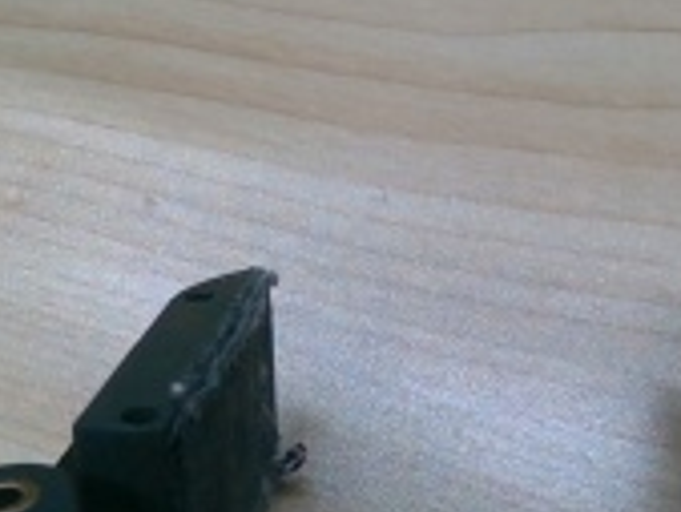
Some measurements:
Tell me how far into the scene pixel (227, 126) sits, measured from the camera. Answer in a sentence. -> The distance between the camera and pixel (227, 126) comes out to 14cm.
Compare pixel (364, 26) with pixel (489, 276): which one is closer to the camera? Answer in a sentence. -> Comparing pixel (364, 26) with pixel (489, 276), the nearer to the camera is pixel (489, 276).
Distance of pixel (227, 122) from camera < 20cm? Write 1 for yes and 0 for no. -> 1
